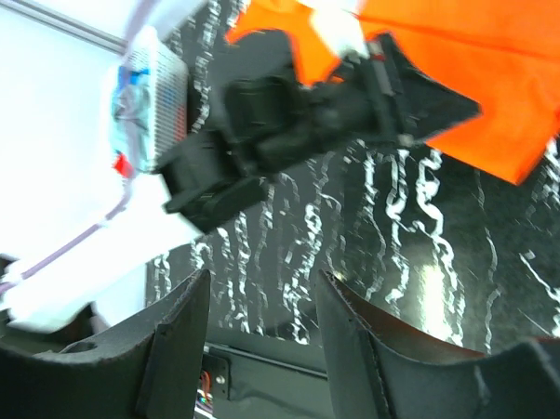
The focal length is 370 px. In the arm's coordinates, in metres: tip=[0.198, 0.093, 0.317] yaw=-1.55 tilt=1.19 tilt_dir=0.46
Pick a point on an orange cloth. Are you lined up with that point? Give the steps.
Orange cloth: at (492, 50)
Where the gripper would land if lowered vertically: (491, 273)
Gap right in the picture ≈ 0.022 m
Gap up in the picture ≈ 0.226 m
Picture right, in the arm's axes = (cos(yaw), sin(yaw)) = (cos(-1.55), sin(-1.55)) = (0.021, -1.000)
Picture up, in the arm's axes = (-sin(yaw), cos(yaw)) = (1.000, 0.021)
Move = gap right · picture right + gap up · picture up = 0.022 · (0.021, -1.000) + 0.226 · (1.000, 0.021) = (0.226, -0.017) m
New position = tip + move = (0.198, 0.093) + (0.226, -0.017) = (0.424, 0.076) m
Length of the move = √(0.226² + (-0.017)²) = 0.227 m
Lined up (within 0.02 m)? 0.227 ≥ 0.02, so no
